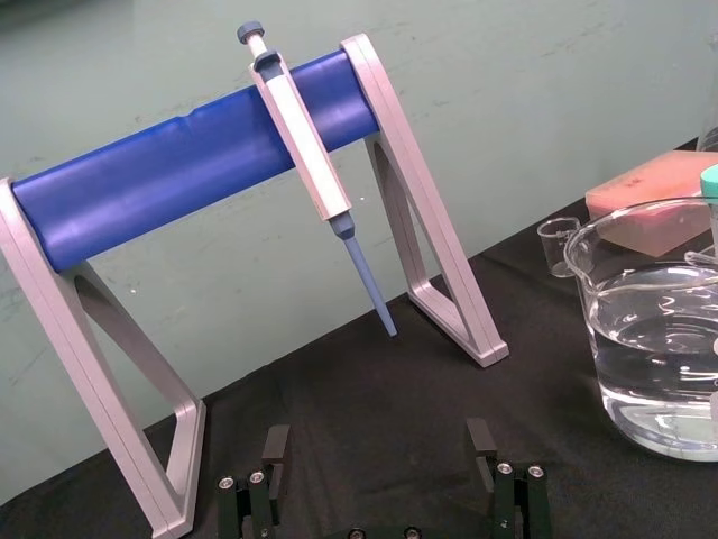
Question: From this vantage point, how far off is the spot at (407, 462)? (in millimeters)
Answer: around 323 millimeters

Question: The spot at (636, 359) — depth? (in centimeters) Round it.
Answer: around 23 centimeters

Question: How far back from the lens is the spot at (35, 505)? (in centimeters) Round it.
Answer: around 43 centimeters

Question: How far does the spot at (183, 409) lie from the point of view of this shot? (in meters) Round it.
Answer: around 0.45 meters

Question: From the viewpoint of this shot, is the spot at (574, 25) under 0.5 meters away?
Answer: no

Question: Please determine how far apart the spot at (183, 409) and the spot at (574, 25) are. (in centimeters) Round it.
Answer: around 91 centimeters

